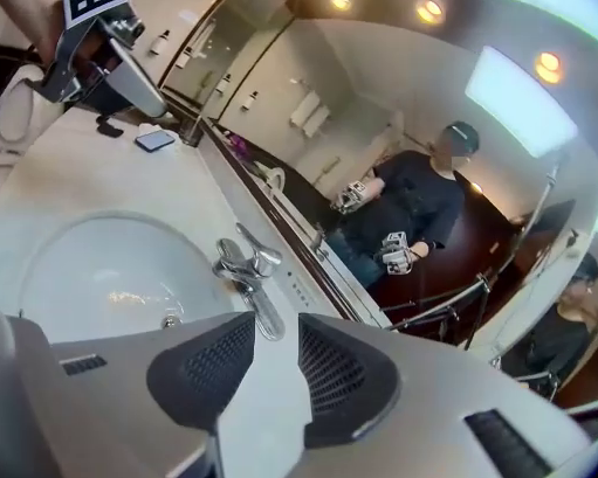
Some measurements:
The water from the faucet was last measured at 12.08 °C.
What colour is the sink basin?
The sink basin is white.
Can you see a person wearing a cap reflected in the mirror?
Yes
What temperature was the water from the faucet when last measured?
12.08 °C
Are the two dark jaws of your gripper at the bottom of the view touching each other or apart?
Apart
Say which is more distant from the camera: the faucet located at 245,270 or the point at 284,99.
the point at 284,99
